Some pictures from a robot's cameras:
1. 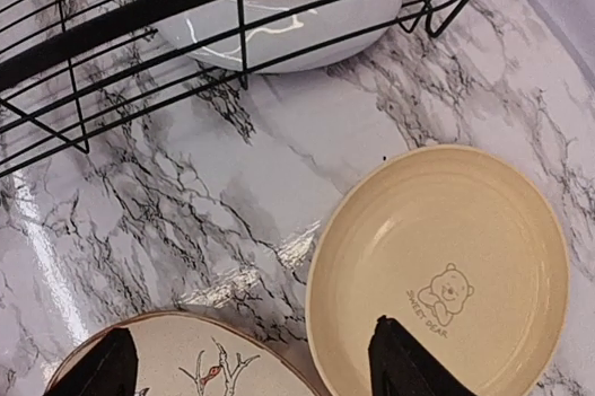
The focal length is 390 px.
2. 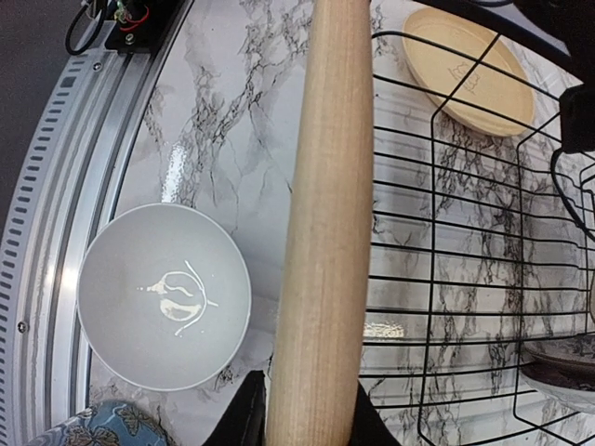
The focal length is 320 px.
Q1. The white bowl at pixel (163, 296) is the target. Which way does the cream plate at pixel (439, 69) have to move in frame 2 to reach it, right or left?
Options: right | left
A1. left

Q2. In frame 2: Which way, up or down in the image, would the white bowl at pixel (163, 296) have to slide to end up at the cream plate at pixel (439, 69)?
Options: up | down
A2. up

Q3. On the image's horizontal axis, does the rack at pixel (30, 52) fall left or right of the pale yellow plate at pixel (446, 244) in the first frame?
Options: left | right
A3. left

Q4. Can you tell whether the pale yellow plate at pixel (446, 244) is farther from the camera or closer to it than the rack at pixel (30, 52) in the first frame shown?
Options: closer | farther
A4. farther

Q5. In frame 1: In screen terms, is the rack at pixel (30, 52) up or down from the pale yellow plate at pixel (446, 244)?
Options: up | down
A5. up

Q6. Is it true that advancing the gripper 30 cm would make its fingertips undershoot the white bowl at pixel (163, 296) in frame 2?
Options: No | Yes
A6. No

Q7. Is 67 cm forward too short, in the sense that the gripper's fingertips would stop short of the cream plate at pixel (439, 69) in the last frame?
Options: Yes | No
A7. No

